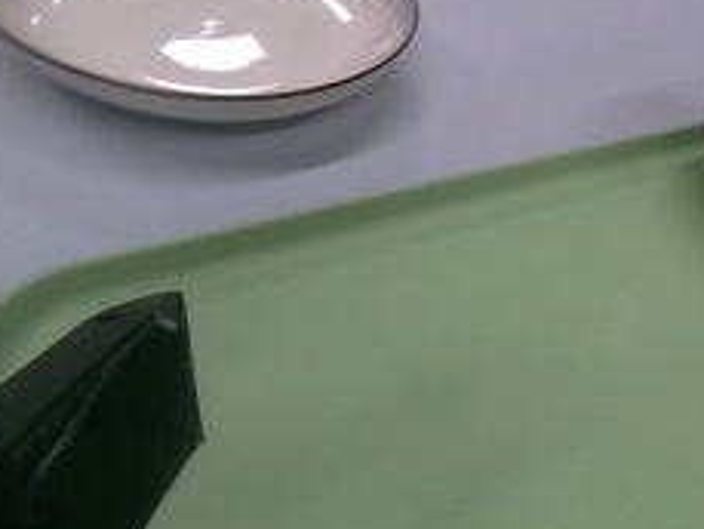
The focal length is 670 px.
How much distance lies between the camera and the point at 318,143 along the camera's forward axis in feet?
0.924

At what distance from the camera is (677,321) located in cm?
23.7

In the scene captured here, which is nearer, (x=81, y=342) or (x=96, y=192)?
(x=81, y=342)

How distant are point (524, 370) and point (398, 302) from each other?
4.8 cm

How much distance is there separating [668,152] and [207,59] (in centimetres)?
21.6

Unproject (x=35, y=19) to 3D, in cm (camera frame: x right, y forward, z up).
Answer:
(-12.8, 29.1, 10.0)

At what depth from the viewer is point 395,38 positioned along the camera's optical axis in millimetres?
296

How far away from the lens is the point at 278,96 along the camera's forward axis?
25.1cm

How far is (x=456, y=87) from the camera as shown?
0.323 metres

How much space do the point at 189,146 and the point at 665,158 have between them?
21.5cm

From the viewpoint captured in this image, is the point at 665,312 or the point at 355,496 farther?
the point at 665,312

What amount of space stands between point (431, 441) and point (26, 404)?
0.144 metres

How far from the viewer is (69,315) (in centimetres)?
20.5

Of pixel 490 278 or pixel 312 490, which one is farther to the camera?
pixel 490 278

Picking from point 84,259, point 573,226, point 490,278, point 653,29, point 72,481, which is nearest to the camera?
point 72,481

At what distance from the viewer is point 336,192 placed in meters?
0.264

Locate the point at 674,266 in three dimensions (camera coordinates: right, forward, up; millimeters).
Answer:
(131, 257, -1)

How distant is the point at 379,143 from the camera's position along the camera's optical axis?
0.943 feet

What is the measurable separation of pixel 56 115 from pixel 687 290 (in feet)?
0.831

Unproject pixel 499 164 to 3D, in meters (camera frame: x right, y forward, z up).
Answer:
(0.060, 0.265, 0.040)

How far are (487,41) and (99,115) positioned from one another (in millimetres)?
200

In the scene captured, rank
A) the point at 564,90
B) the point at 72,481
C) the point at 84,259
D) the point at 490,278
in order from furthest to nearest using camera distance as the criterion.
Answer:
the point at 564,90, the point at 490,278, the point at 84,259, the point at 72,481

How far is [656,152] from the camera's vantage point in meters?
0.302
